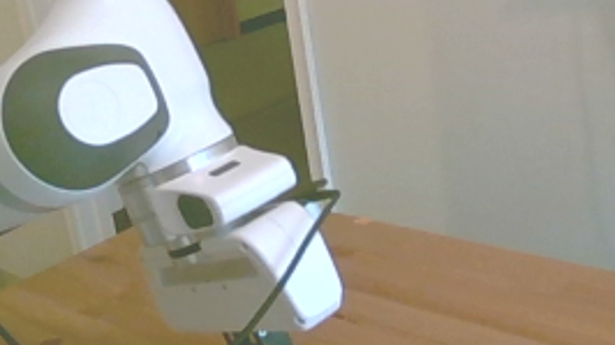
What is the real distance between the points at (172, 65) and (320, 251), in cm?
15.5
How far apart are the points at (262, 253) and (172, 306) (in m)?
0.170
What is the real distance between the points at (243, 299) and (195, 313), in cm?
7.8
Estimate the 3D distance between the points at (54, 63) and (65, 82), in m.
0.015
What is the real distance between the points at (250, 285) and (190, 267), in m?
0.077
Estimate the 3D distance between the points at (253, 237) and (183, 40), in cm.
14.8
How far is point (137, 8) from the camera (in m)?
0.601
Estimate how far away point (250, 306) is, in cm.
60.3
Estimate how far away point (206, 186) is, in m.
0.578
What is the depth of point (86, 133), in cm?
52.6
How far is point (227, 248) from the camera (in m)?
0.596
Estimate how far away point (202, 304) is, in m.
0.654
